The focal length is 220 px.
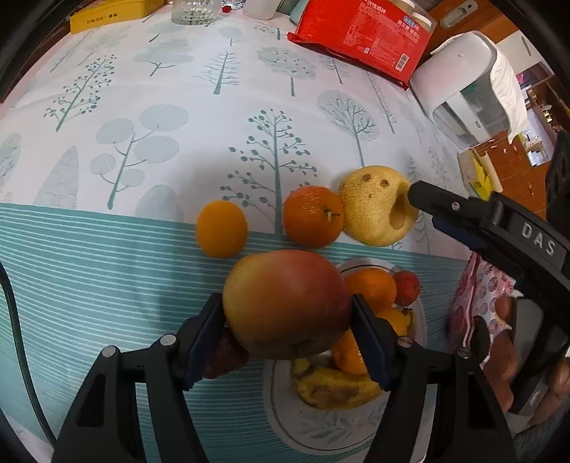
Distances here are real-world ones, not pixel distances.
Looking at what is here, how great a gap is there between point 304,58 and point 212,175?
0.25 m

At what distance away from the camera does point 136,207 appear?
0.412 ft

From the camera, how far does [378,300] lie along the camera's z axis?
13.9cm

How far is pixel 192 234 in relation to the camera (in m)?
0.14

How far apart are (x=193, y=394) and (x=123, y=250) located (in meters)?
0.11

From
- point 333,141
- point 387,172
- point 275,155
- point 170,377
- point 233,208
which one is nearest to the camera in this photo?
point 170,377

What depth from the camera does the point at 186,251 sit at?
0.14 meters

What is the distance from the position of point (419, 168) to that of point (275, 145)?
241mm

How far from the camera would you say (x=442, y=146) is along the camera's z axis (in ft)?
1.20

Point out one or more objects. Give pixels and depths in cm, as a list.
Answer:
- white plate (285, 424): 13.0 cm
- large red-yellow mango (287, 303): 8.2 cm
- pear (374, 207): 14.3 cm
- small dark red fruit (223, 356): 9.7 cm

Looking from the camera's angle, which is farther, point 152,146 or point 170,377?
point 152,146

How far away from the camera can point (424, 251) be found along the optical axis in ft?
0.78

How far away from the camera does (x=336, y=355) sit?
0.14m

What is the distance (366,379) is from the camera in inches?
5.34

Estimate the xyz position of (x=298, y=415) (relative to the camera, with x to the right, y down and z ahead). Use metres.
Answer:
(0.012, 0.140, 0.136)

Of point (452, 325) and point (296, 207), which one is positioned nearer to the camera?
point (296, 207)

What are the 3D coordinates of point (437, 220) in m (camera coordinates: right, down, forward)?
(0.139, -0.019, 0.163)

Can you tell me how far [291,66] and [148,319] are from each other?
12.46 inches
